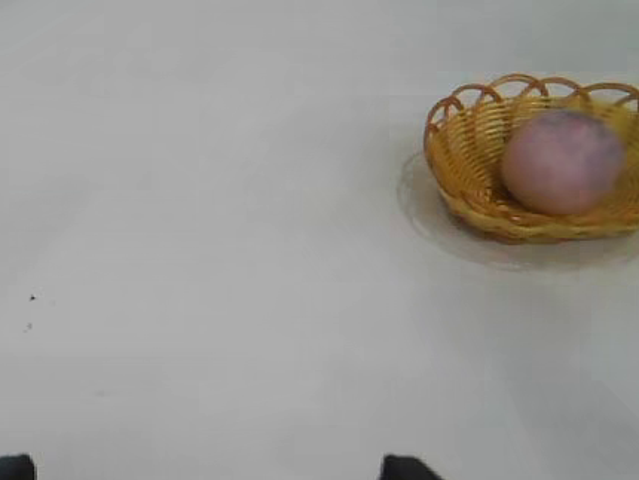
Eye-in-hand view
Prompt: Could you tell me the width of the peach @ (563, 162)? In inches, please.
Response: Approximately 2.1 inches.

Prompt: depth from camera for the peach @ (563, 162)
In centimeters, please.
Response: Approximately 38.4 centimeters.

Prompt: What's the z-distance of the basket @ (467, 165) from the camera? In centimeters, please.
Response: Approximately 42.6 centimeters.

